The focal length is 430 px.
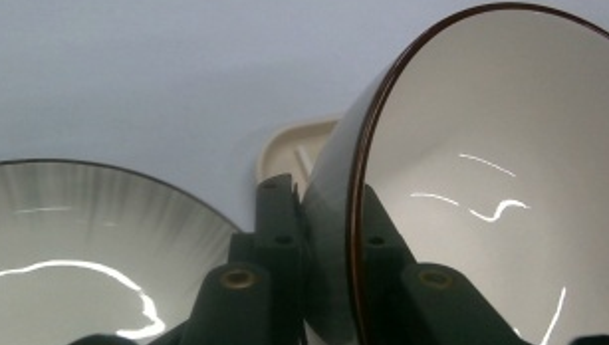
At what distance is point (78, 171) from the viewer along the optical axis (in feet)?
0.516

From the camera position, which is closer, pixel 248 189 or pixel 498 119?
pixel 498 119

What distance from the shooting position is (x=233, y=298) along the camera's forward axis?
2.55 inches

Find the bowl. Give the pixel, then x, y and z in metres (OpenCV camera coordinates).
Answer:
(534, 193), at (0.088, 0.008, 0.172)

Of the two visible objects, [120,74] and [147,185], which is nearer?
[147,185]

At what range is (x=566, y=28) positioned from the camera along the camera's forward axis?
0.409 ft

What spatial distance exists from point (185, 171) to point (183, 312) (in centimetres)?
6.9

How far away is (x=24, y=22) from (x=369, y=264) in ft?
0.742

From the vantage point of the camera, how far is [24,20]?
0.695 feet

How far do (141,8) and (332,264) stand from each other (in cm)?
22.5

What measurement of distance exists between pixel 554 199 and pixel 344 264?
13.0 cm

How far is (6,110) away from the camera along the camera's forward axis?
187 mm

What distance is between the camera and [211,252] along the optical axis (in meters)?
0.169

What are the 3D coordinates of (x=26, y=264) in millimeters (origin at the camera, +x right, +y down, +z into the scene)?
(-104, 34, 151)

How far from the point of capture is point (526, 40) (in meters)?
0.128

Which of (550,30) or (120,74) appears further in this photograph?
(120,74)

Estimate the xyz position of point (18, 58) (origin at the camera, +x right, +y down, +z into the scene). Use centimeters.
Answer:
(-14.0, -5.6, 20.1)

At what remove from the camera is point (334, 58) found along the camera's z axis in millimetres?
290
